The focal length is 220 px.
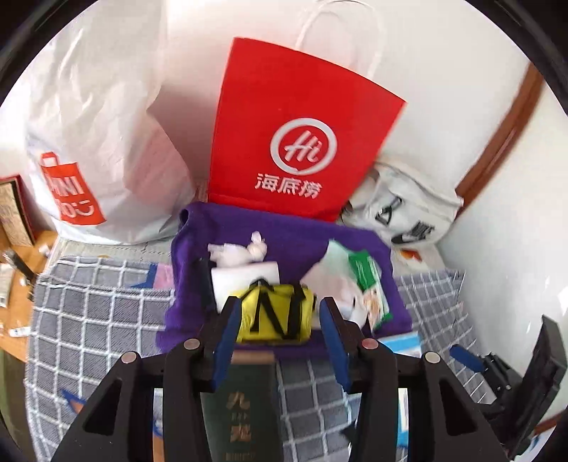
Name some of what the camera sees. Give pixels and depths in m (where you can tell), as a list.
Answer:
- yellow pouch [277, 313]: 0.250 m
- red paper bag [302, 141]: 0.247 m
- purple cloth tray [191, 284]: 0.239 m
- dark green box [245, 408]: 0.153 m
- white plastic bag [88, 141]

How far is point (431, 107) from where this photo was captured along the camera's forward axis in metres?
0.313

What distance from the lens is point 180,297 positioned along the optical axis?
0.220 m

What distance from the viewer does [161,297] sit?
0.796 feet

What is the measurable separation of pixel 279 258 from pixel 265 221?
62mm

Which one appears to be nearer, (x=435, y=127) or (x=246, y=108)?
(x=246, y=108)

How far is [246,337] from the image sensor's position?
0.749ft

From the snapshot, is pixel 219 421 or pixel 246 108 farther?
pixel 246 108

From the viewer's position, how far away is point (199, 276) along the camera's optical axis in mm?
252

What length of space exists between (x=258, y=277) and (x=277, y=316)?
5.3 centimetres

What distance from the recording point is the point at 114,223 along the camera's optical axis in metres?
0.199

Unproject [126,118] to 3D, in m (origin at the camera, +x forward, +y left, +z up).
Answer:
(0.122, 0.126, 0.105)

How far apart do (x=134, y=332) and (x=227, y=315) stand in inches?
7.75

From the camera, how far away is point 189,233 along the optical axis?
0.265m

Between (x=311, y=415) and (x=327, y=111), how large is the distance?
0.367 metres

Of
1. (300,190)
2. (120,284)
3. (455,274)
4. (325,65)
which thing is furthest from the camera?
(455,274)

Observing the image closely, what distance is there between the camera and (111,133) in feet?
0.397

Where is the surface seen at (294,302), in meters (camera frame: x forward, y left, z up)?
(0.255, -0.017, -0.066)
